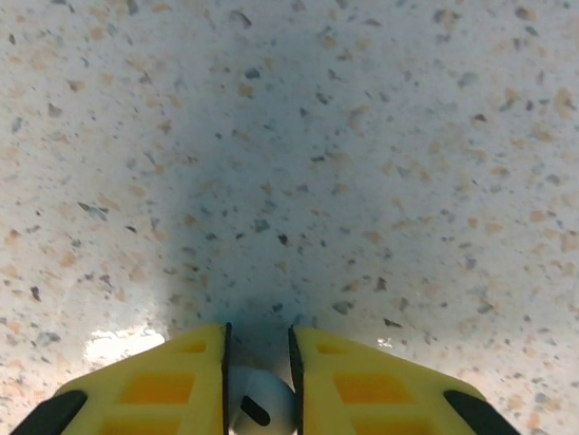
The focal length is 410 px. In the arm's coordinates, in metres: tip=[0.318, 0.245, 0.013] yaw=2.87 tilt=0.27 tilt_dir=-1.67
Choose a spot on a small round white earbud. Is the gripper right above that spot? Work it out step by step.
Small round white earbud: at (257, 410)
Where the gripper would land: (263, 340)
Offset right in the image ≈ 0.000 m
Offset up in the image ≈ -0.009 m
Image right, in the arm's axes = (cos(yaw), sin(yaw)) = (cos(2.87), sin(2.87)) = (-0.963, 0.268)
Image up, in the arm's axes = (-sin(yaw), cos(yaw)) = (-0.268, -0.963)
Move = offset right × image right + offset up × image up = 0.000 × (-0.963, 0.268) + (-0.009) × (-0.268, -0.963) = (0.002, 0.009) m
Goal = tip + move = (0.318, 0.245) + (0.002, 0.009) = (0.320, 0.254) m
Distance to move = √(0.002² + 0.009²) = 0.009 m
Lined up (within 0.02 m)? 0.009 < 0.02, so yes
